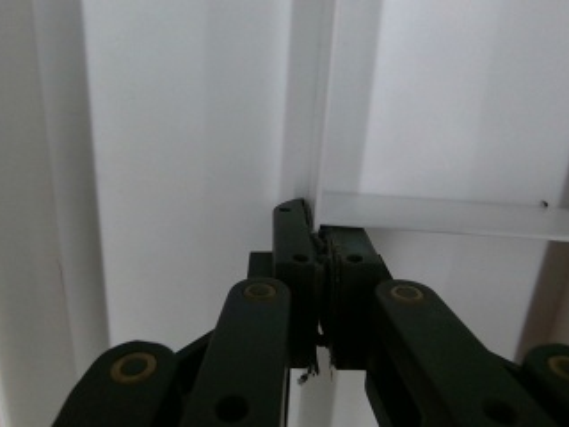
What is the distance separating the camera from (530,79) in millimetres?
149

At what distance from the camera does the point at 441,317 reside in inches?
2.57

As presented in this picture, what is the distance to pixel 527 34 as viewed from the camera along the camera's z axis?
145 mm

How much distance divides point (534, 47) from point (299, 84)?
9.1cm

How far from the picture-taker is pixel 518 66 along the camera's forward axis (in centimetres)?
14.8

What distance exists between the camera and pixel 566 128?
0.504 feet

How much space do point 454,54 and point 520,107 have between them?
0.037m

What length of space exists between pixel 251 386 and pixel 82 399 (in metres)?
0.022

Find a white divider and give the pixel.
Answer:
(472,219)

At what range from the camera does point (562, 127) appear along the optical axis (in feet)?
0.504

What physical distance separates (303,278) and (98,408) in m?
0.044

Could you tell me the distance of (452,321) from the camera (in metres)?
0.064

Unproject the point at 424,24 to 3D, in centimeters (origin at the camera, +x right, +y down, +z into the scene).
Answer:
(4.9, -6.7, 13.6)

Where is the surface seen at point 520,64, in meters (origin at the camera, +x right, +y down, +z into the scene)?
(0.090, -0.057, 0.148)

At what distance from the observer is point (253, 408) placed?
0.048 metres
